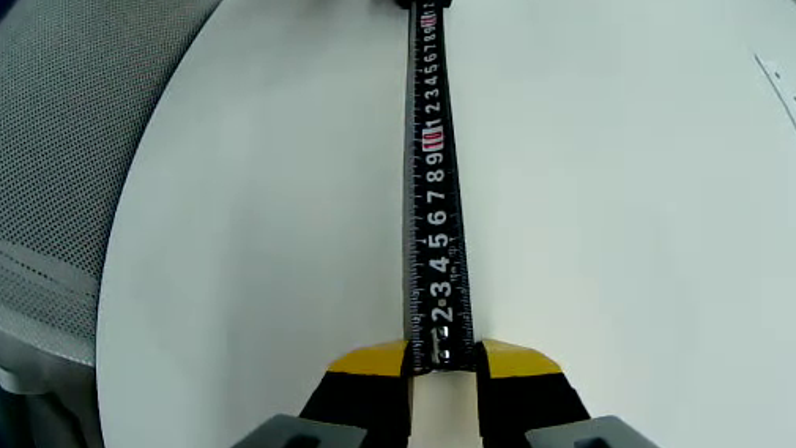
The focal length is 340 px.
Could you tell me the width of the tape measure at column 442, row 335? approx. 2.3 cm
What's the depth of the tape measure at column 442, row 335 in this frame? approx. 11.1 cm
